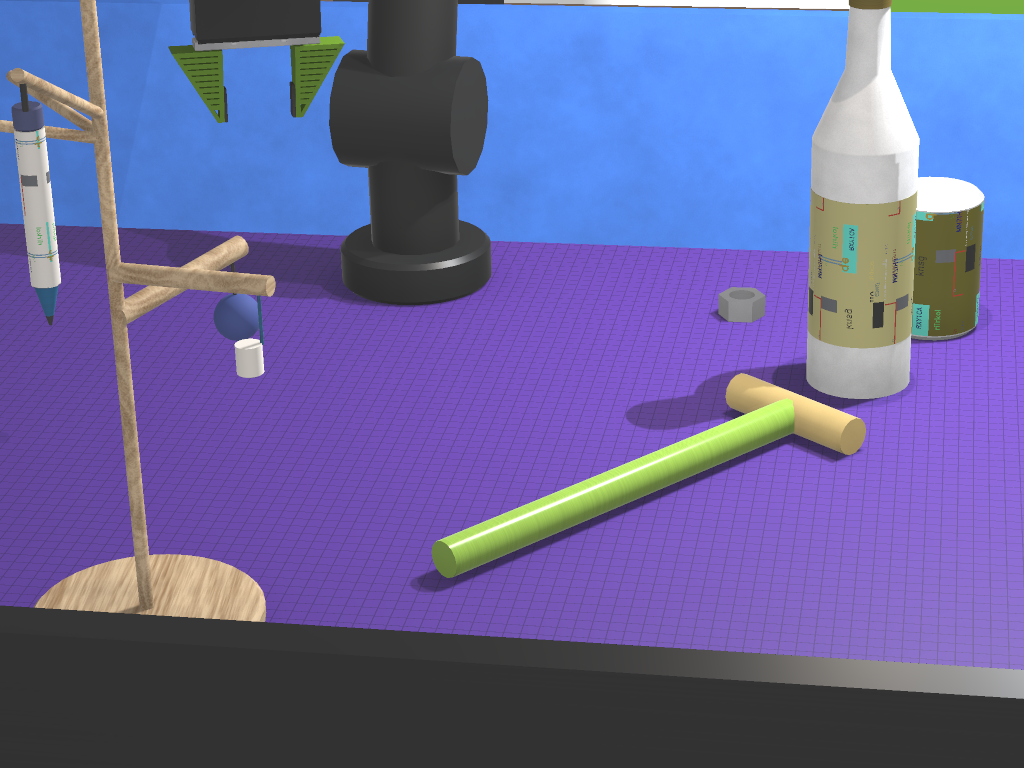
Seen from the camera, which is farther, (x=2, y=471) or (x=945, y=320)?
(x=945, y=320)

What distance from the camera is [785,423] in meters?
1.704

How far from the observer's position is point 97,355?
1892mm

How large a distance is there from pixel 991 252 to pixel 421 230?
1.919 ft

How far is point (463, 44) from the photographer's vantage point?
225.6 centimetres

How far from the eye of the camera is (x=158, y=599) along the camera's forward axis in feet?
4.907

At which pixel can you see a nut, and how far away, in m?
(741, 304), 1.914 m

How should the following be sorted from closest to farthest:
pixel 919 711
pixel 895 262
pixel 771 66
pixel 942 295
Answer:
pixel 919 711 < pixel 895 262 < pixel 942 295 < pixel 771 66

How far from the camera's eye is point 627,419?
1756 mm

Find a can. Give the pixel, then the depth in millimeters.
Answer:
(947, 258), 1845 millimeters

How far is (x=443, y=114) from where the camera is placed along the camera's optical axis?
6.268 ft

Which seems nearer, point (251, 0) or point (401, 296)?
point (251, 0)

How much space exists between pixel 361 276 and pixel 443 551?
489 millimetres

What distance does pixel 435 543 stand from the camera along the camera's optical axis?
1.538 m

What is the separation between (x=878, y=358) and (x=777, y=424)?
11.5 cm

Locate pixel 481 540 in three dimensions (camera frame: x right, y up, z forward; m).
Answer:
(-0.019, -0.099, 1.540)

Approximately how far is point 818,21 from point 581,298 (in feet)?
1.309

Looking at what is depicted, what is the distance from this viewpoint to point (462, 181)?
2310mm

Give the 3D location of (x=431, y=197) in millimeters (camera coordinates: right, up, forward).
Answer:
(-65, 150, 1963)
